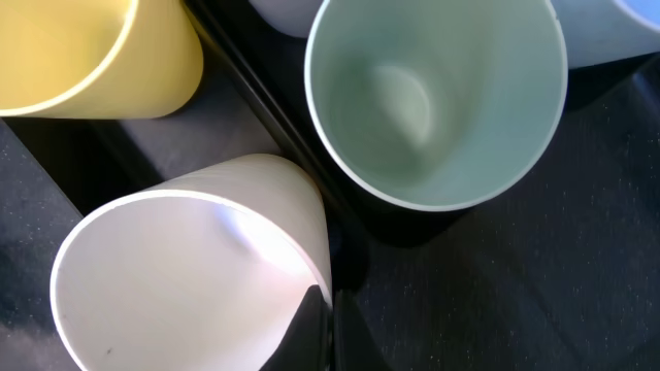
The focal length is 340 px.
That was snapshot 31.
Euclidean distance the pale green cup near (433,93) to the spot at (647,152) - 128 millimetres.
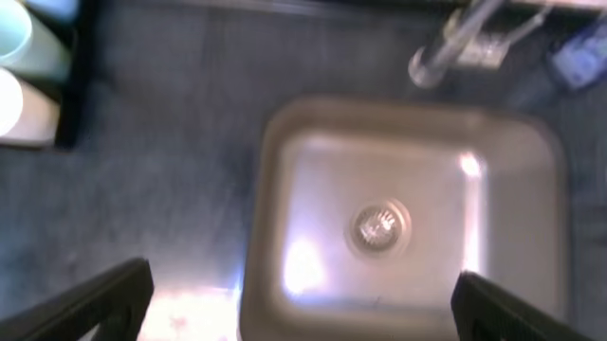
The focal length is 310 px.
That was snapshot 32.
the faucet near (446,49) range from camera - 380 millimetres.
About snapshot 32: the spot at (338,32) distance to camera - 476 millimetres.
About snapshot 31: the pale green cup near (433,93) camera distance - 151 millimetres.
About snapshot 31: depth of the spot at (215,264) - 140 millimetres.
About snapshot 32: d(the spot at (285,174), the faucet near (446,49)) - 261 millimetres.
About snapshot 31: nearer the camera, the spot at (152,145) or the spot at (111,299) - The spot at (111,299).
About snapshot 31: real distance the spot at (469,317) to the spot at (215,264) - 137 millimetres.
